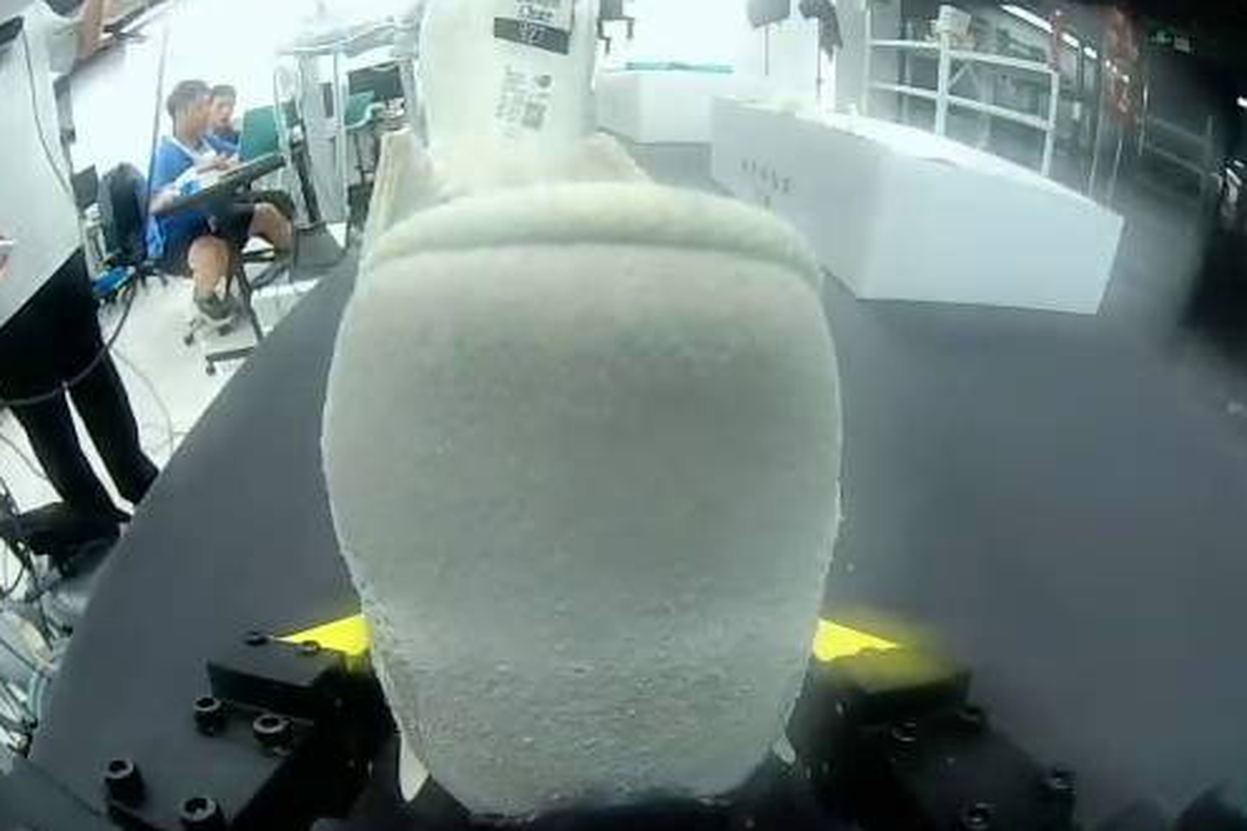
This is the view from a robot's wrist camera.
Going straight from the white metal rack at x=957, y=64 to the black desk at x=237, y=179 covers 440.5 cm.
